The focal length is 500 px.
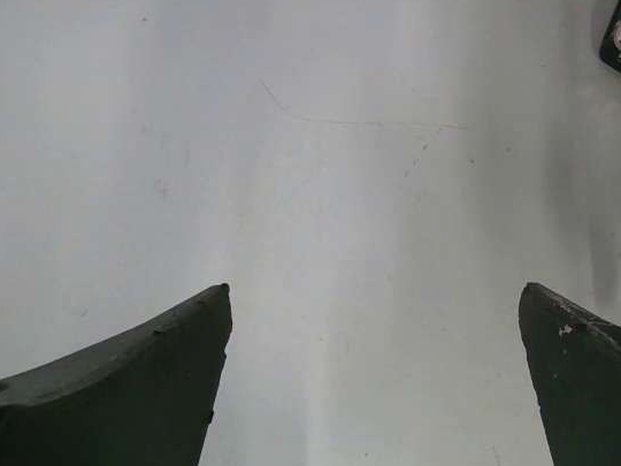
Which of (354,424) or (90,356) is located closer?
(90,356)

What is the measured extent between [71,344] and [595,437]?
0.320 m

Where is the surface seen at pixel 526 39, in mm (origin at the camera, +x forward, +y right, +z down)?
(390, 179, -161)

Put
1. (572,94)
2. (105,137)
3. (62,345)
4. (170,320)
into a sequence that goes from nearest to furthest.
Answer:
(170,320) < (62,345) < (105,137) < (572,94)

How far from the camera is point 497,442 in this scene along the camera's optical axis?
33.7cm

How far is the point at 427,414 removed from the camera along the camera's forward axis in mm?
338

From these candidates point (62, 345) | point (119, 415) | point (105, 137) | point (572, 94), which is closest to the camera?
point (119, 415)

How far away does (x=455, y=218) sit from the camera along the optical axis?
0.362 m

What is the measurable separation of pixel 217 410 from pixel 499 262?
22.4 centimetres

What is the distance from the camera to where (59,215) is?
1.136 feet

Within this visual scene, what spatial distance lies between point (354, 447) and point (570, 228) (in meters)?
0.232

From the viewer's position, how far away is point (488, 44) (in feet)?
1.270

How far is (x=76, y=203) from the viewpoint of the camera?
34.8 cm

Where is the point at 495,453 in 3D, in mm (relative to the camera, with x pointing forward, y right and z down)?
(336, 131, 157)

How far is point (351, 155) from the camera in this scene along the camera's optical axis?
0.365 meters

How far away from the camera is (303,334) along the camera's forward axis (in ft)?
1.124

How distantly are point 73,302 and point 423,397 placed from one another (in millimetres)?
241

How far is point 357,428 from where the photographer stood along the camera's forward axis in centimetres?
33.4

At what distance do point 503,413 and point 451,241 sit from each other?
0.130 m

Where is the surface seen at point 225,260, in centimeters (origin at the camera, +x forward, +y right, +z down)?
(34.8, -5.6, 1.9)

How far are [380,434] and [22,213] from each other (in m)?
0.277

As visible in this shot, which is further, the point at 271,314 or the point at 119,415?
the point at 271,314
